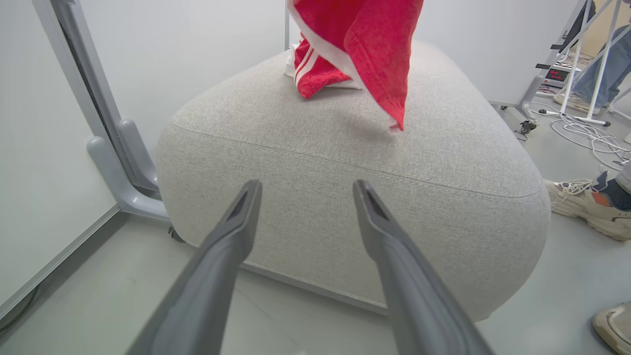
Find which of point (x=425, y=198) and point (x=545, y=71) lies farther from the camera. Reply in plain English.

Point (x=545, y=71) is further away.

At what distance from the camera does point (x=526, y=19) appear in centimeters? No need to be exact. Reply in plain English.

Roughly 103 centimetres from the viewpoint.

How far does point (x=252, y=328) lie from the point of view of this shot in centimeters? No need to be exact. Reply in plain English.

It's roughly 43 centimetres from the lens.

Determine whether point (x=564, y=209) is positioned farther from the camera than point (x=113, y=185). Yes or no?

Yes.

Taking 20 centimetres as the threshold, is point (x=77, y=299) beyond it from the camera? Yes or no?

Yes.

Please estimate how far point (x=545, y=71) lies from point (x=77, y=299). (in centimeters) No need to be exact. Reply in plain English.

Close to 189 centimetres.

